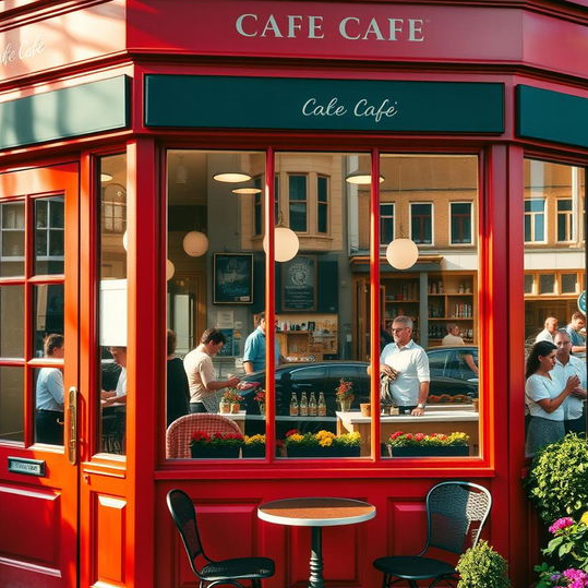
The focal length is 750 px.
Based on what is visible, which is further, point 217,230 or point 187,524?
point 217,230

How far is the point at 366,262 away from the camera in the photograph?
206 inches

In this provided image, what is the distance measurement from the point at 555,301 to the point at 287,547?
2.56 m

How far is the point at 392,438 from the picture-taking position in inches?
202

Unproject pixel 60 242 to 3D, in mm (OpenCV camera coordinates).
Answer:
(-1682, -369, 5466)

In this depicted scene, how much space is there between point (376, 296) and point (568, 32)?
2269mm

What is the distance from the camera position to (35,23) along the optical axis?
535 cm

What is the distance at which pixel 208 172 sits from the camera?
5199 mm

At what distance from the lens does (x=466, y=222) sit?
5234 millimetres

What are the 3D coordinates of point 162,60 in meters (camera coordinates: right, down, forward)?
(-0.85, -1.51, 4.91)

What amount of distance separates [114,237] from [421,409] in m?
2.47

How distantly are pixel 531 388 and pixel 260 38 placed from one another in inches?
118

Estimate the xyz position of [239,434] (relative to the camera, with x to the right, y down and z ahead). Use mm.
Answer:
(-373, 964, 5129)

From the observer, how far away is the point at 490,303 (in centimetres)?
499

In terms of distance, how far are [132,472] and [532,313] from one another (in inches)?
115

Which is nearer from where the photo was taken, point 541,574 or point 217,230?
point 541,574

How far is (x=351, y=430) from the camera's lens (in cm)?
512

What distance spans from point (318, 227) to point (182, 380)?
57.3 inches

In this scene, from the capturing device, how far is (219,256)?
17.9ft

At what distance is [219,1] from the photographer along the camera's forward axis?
16.1 ft
